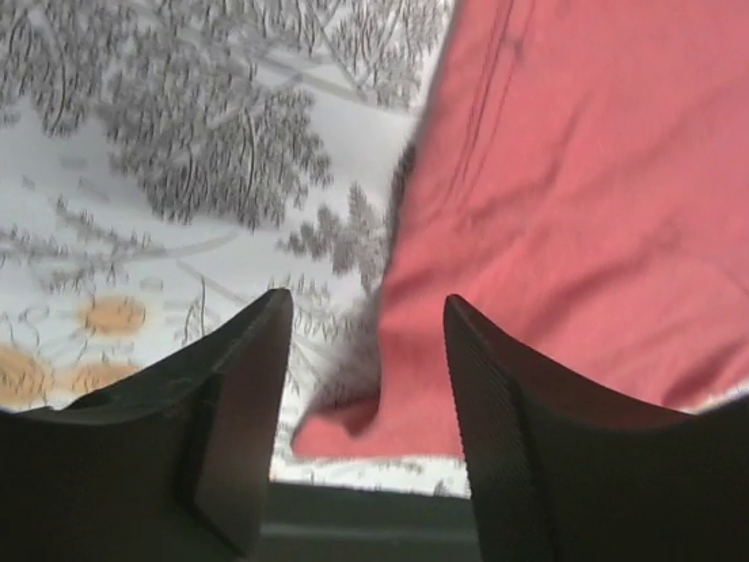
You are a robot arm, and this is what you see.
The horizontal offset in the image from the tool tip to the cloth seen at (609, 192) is 8.2 centimeters to the right.
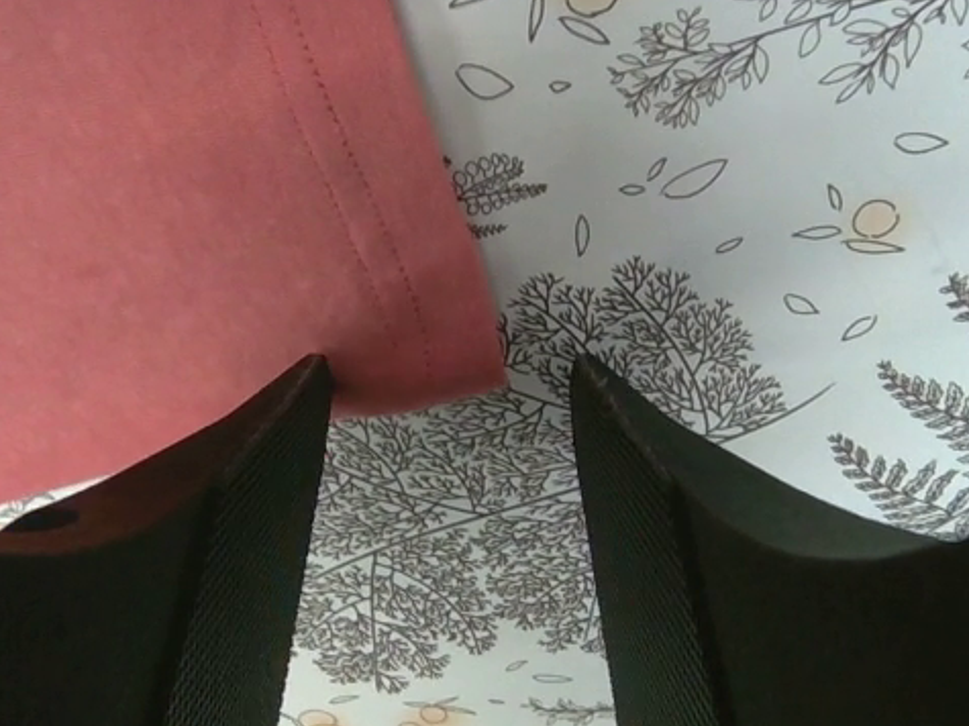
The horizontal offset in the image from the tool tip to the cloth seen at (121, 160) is 5.6 centimeters to the left.
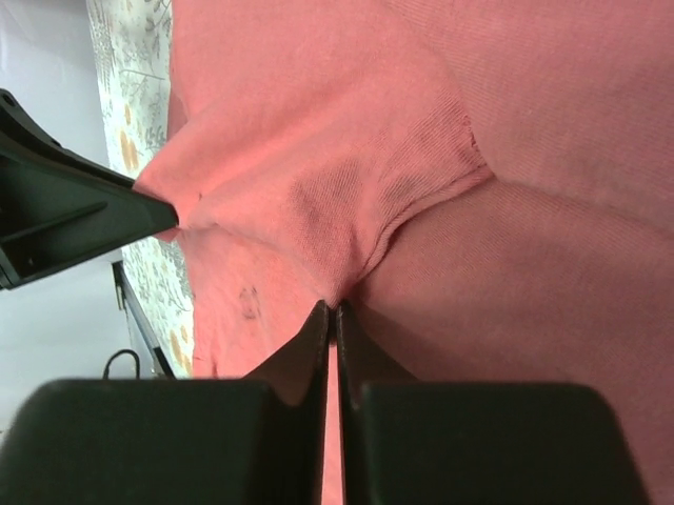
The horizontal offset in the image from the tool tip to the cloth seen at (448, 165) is 2.7 centimeters to the right.
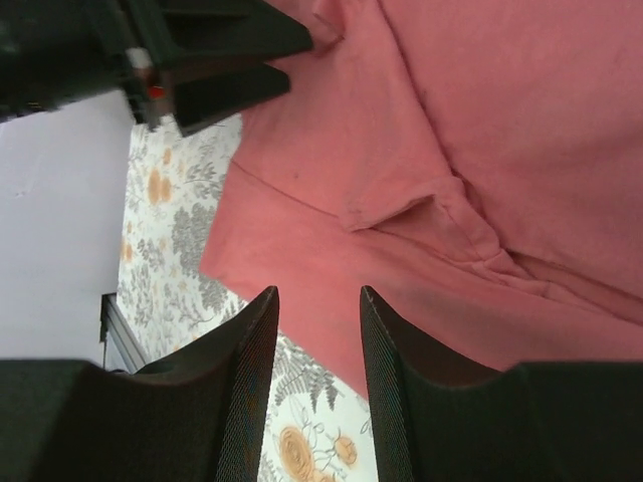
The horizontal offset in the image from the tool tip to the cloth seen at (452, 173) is 6.1 centimeters to the right.
